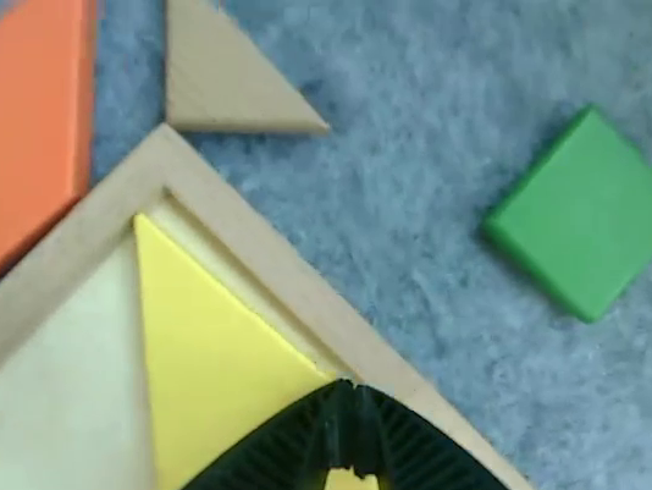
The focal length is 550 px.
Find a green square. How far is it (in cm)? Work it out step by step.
Position in the image: (589, 229)
Edges: (530, 277), (642, 158)
Size in pixels = sqrt((642 - 530)^2 + (277 - 158)^2) = 163 px
Real size ≈ 3.6 cm
Depth = focal length * real size / size in pixels = 550 * 3.6 / 163 = 12.1 cm
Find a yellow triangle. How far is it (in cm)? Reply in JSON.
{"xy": [217, 354], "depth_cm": 11.7}
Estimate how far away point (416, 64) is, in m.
0.13
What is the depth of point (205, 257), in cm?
12.2
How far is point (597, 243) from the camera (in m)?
0.12
